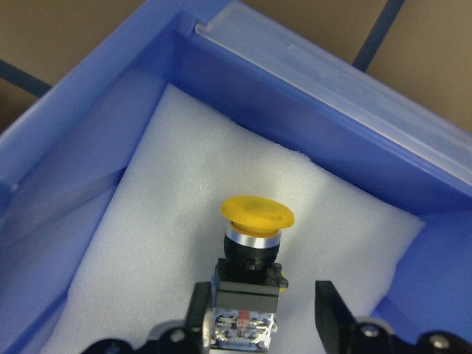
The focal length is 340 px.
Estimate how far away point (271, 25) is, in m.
0.16
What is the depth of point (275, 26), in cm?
16.4
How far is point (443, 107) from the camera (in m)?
0.23
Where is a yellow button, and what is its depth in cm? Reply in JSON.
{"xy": [258, 217], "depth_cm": 16.7}
